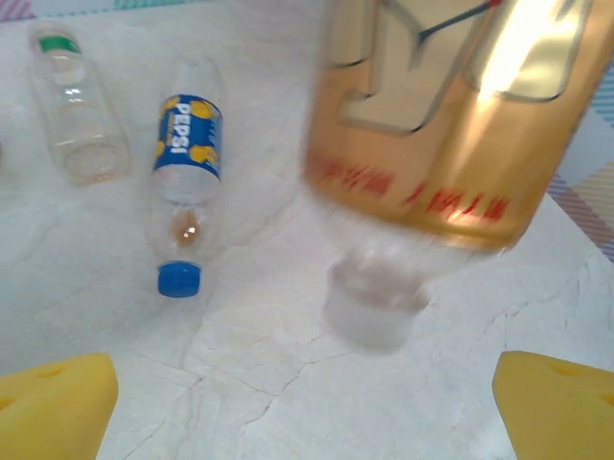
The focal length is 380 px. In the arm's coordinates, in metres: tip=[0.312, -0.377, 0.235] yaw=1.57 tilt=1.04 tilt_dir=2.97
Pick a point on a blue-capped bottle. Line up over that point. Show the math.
Blue-capped bottle: at (186, 187)
Spot straight below the gripper: (220, 434)
Offset right in the picture ≈ -0.049 m
Offset up in the picture ≈ 0.168 m
Picture right, in the arm's axes = (cos(yaw), sin(yaw)) = (cos(1.57), sin(1.57)) = (0.001, 1.000)
Picture up, in the arm's axes = (-sin(yaw), cos(yaw)) = (-1.000, 0.001)
Move = offset right * picture right + offset up * picture up = -0.049 * (0.001, 1.000) + 0.168 * (-1.000, 0.001) = (-0.168, -0.049) m
Goal = tip + move = (0.312, -0.377) + (-0.168, -0.049) = (0.144, -0.426) m
Length of the move = sqrt((-0.168)^2 + (-0.049)^2) = 0.175 m
Lined up to begin with (within 0.02 m)? 0.175 >= 0.02, so no
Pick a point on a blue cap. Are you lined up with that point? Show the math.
Blue cap: at (177, 277)
Spot straight below the gripper: (220, 434)
Offset right in the picture ≈ -0.044 m
Offset up in the picture ≈ 0.096 m
Picture right, in the arm's axes = (cos(yaw), sin(yaw)) = (cos(1.57), sin(1.57)) = (0.001, 1.000)
Picture up, in the arm's axes = (-sin(yaw), cos(yaw)) = (-1.000, 0.001)
Move = offset right * picture right + offset up * picture up = -0.044 * (0.001, 1.000) + 0.096 * (-1.000, 0.001) = (-0.096, -0.044) m
Goal = tip + move = (0.312, -0.377) + (-0.096, -0.044) = (0.216, -0.421) m
Length of the move = sqrt((-0.096)^2 + (-0.044)^2) = 0.106 m
Lined up (within 0.02 m)? 0.106 >= 0.02, so no
